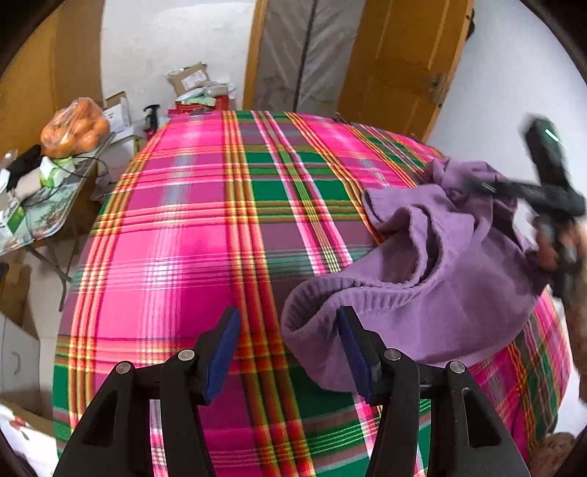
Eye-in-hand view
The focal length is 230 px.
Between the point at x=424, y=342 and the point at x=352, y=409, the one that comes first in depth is the point at x=352, y=409.
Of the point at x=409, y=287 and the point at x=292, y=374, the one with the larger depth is the point at x=409, y=287.
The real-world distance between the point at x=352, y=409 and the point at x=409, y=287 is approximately 3.9 inches.
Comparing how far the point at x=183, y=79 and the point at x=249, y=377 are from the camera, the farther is the point at x=183, y=79.
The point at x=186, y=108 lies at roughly 36.3 inches from the camera.
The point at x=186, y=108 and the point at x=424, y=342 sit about 51.7 inches from each other.
